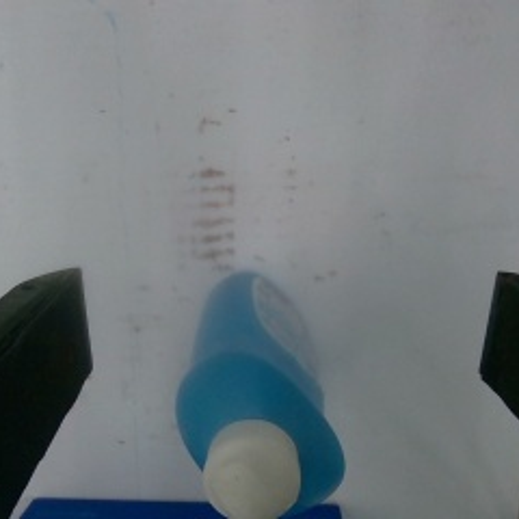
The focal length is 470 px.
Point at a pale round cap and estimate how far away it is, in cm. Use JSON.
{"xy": [251, 470], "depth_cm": 14.8}
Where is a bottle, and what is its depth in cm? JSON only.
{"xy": [262, 442], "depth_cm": 15.4}
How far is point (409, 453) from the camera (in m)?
0.354
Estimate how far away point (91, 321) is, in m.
0.348
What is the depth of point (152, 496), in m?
0.371
